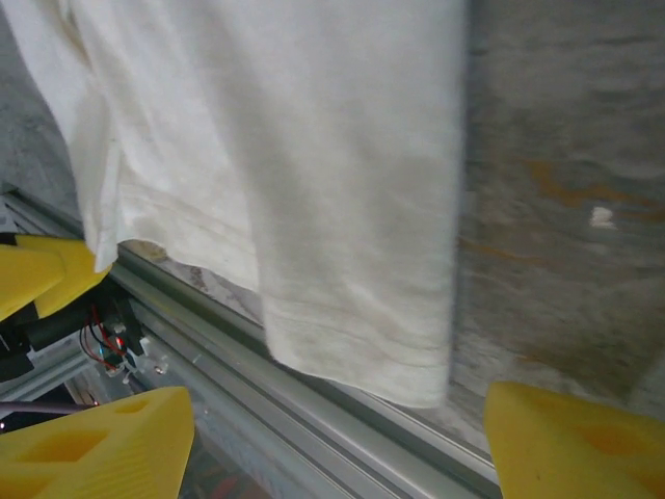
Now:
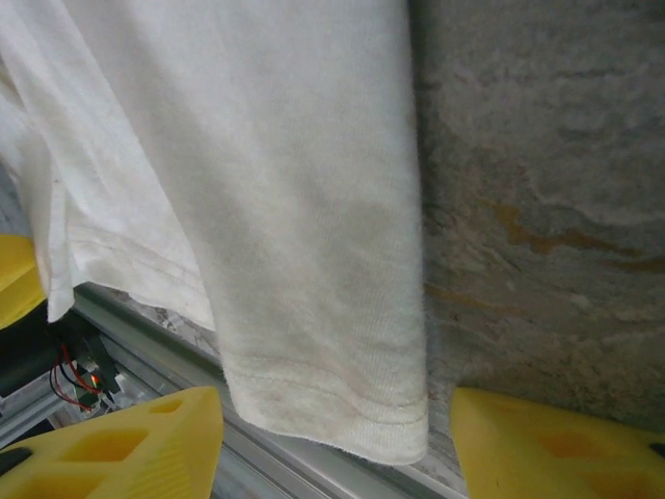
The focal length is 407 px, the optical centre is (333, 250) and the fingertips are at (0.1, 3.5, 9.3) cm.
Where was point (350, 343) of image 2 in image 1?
[384, 289]
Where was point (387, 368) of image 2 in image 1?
[417, 312]
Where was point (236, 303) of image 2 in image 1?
[281, 250]
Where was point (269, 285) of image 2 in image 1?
[313, 236]
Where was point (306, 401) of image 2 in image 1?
[337, 346]
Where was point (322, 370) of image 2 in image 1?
[355, 316]
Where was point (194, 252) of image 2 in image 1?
[247, 201]
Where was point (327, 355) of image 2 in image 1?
[360, 302]
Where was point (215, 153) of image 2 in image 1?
[274, 111]
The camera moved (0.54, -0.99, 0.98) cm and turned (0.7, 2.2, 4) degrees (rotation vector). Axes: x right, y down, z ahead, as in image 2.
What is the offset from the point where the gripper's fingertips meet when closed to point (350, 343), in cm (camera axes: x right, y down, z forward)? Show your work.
Same point in image 1: (384, 289)
Lens distortion: small
Without the rotation = (384, 289) rotated by (-0.7, -2.2, -4) degrees = (371, 291)
Parallax in y = 291 - 343 = -52 px
Pixels from centre = 291 - 250 = 41 px
Depth = (focal length * move down - pixels from centre * move ahead) / parallax = (407 * (-0.99) - 41 * 0.98) / (-52) = (-402.93 - 40.18) / (-52) = -443.11 / (-52) = 8.5 cm
Right of the camera = (x - centre x) * depth / focal length = (350 - 333) * 8.5 / 407 = 0.4 cm
Down from the camera = (y - centre y) * depth / focal length = (343 - 250) * 8.5 / 407 = 1.9 cm
Offset = (right, down, depth) - fingertips = (0.4, 1.9, 8.5) - (0.1, 3.5, 9.3) = (0.3, -1.6, -0.8) cm
Between the fingers? maybe
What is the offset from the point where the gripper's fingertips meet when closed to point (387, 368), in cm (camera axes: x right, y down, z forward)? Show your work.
Same point in image 1: (417, 312)
Lens distortion: small
Without the rotation = (417, 312) rotated by (-0.7, -2.2, -4) degrees = (405, 311)
Parallax in y = 311 - 368 = -57 px
Pixels from centre = 311 - 250 = 61 px
Depth = (focal length * move down - pixels from centre * move ahead) / parallax = (407 * (-0.99) - 61 * 0.98) / (-57) = (-402.93 - 59.78) / (-57) = -462.71 / (-57) = 8.1 cm
Right of the camera = (x - centre x) * depth / focal length = (387 - 333) * 8.1 / 407 = 1.1 cm
Down from the camera = (y - centre y) * depth / focal length = (368 - 250) * 8.1 / 407 = 2.3 cm
Offset = (right, down, depth) - fingertips = (1.1, 2.3, 8.1) - (0.1, 3.5, 9.3) = (1.0, -1.2, -1.2) cm
Between the fingers? maybe
